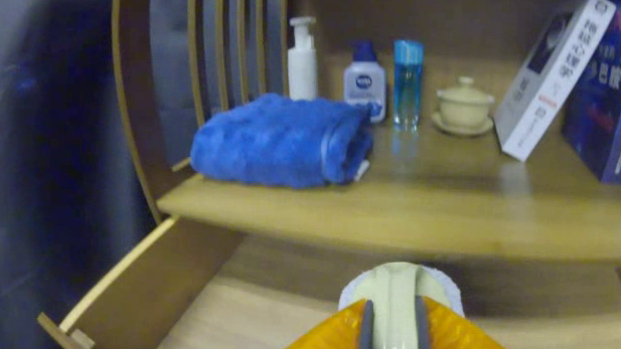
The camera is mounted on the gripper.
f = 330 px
what is distance between pixel (x=268, y=38) and the open drawer near (x=147, y=297) -> 0.419 metres
How much farther into the scene does pixel (x=268, y=38) lie than the open drawer near (x=147, y=297)? -> 0.191 metres
Tell me: pixel (x=299, y=272) or pixel (x=472, y=73), which is nearer the camera? -> Pixel (x=299, y=272)
Does pixel (x=199, y=150) lie beyond 0.5 metres of the camera? -> Nope
